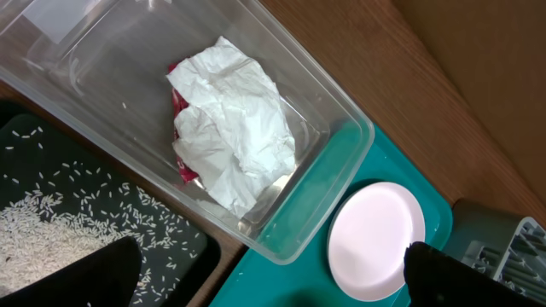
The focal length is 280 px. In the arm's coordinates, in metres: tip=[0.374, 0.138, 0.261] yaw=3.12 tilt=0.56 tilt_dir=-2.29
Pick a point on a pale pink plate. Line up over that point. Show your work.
Pale pink plate: pixel (378, 224)
Going straight down, the gripper lands at: (197, 177)
Gap right in the image ≈ 0.285 m
Gap up in the image ≈ -0.092 m
Image right, in the arm's axes = (cos(yaw), sin(yaw)) = (cos(3.12), sin(3.12)) = (-1.000, 0.022)
Image up, in the arm's axes = (-sin(yaw), cos(yaw)) = (-0.022, -1.000)
Move = gap right × image right + gap up × image up = 0.285 × (-1.000, 0.022) + (-0.092) × (-0.022, -1.000) = (-0.283, 0.098) m
Target = tip + move = (0.374, 0.138) + (-0.283, 0.098) = (0.091, 0.236) m
Length of the move = √((-0.283)² + 0.098²) = 0.299 m
Lined up before moving (within 0.02 m)? 0.299 ≥ 0.02, so no
